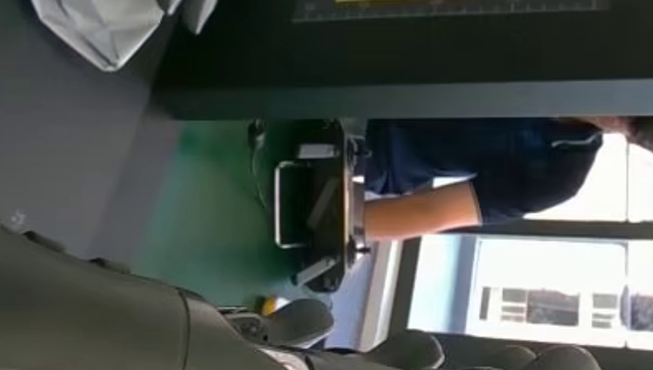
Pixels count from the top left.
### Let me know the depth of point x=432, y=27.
16.9 inches

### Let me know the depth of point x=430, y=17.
17.0 inches

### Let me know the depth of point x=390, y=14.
17.4 inches

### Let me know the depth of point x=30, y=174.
15.0 inches

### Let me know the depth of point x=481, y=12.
16.6 inches

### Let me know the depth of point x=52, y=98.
15.5 inches

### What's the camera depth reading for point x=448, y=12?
16.9 inches

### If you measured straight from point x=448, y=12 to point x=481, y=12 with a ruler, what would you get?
0.8 inches

